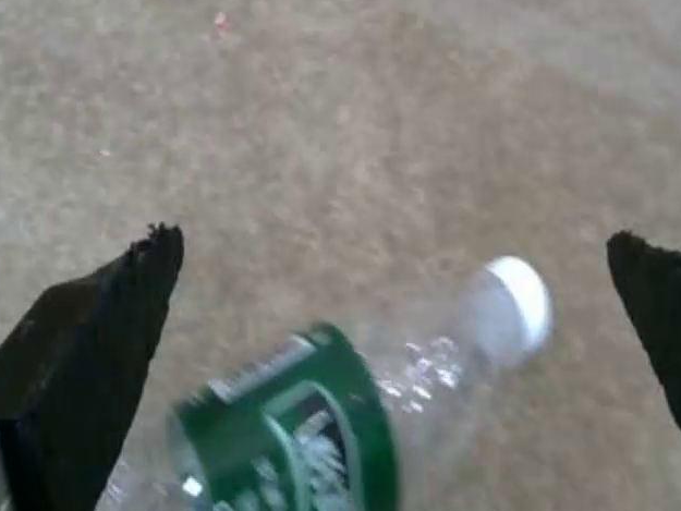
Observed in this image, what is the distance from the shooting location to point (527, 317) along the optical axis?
232mm

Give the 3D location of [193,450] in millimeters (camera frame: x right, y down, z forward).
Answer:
(-40, 40, 148)

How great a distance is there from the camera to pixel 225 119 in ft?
0.972

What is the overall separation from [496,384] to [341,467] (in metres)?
0.108

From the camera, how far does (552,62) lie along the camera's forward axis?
1.170ft

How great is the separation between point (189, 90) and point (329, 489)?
211 mm

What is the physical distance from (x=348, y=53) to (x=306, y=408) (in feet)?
0.735

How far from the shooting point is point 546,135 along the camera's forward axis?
12.61 inches

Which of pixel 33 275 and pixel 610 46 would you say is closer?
pixel 33 275

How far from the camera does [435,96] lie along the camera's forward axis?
0.326 metres

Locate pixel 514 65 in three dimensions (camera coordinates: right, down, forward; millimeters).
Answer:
(116, -95, 351)

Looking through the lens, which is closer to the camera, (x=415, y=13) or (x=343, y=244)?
(x=343, y=244)

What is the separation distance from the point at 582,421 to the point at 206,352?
0.166 m

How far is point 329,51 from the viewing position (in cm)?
33.5

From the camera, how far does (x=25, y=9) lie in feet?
1.059

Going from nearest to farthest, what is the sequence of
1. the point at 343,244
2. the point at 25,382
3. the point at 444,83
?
the point at 25,382, the point at 343,244, the point at 444,83

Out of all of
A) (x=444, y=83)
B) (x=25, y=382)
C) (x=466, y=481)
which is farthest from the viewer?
(x=444, y=83)

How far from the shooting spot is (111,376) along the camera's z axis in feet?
0.299

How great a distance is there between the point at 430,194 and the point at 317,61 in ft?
0.329

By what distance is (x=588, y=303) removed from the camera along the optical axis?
10.36 inches

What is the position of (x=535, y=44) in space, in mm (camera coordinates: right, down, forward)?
(136, -110, 365)

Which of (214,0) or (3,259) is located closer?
(3,259)

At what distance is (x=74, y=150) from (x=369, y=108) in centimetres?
16.0
